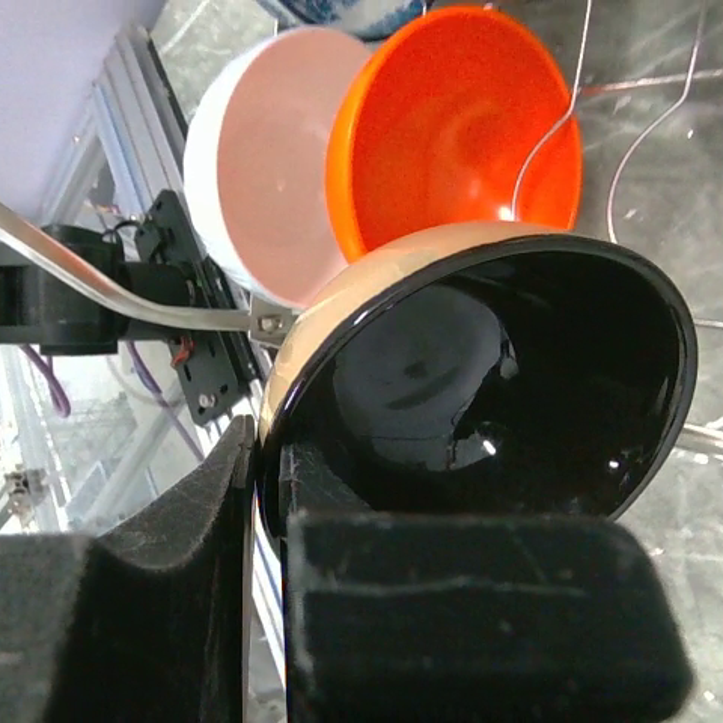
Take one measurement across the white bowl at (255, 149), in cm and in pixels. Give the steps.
True span ~ 10.2 cm
Edge pixels: (255, 292), (285, 34)
Span in pixels = sqrt((285 - 255)**2 + (292 - 34)**2) = 260 px
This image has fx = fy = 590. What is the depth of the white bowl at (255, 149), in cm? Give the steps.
Depth = focal length * true span / span in pixels = 590 * 10.2 / 260 = 23.1 cm
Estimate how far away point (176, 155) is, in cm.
51.0
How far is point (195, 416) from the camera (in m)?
0.483
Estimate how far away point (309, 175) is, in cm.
26.0
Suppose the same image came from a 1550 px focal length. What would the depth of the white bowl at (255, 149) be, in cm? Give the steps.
Depth = focal length * true span / span in pixels = 1550 * 10.2 / 260 = 60.8 cm
